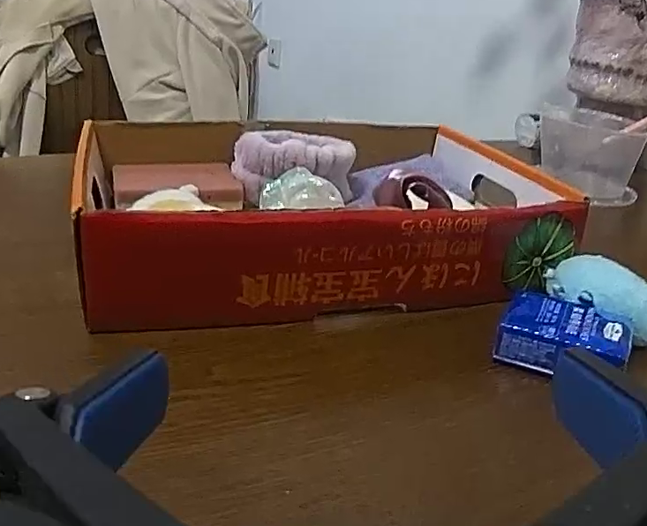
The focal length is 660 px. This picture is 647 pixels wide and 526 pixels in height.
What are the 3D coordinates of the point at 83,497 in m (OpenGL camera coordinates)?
(-0.029, -0.028, -0.071)

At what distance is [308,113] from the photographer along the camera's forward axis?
6.072ft

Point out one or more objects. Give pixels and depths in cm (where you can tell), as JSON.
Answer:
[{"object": "blue tissue pack", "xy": [561, 332], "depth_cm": 34.5}, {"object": "clear plastic cup", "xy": [597, 154]}, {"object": "red cardboard box", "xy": [314, 264], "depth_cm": 37.2}, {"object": "pink sponge", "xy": [175, 184]}, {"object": "lilac headband", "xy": [289, 154], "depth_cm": 50.2}, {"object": "light blue fluffy toy", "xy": [619, 295], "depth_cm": 37.7}]

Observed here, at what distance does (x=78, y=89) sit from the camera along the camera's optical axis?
1112 mm

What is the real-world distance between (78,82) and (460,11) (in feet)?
2.435

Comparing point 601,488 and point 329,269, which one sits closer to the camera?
point 601,488

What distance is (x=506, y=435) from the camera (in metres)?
0.299

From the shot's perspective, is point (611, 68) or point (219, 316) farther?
point (611, 68)

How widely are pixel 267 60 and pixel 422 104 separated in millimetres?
878

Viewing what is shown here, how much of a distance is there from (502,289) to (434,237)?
7.3cm

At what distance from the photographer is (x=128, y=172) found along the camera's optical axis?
0.518 metres

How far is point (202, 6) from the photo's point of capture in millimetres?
1159

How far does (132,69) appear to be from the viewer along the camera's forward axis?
3.727 feet

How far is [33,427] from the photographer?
88 millimetres

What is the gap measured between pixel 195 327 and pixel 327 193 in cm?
13.6

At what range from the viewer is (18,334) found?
0.337 m

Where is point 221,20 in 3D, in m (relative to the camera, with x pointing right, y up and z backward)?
(-0.196, 0.452, -1.173)

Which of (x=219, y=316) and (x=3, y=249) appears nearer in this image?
(x=219, y=316)
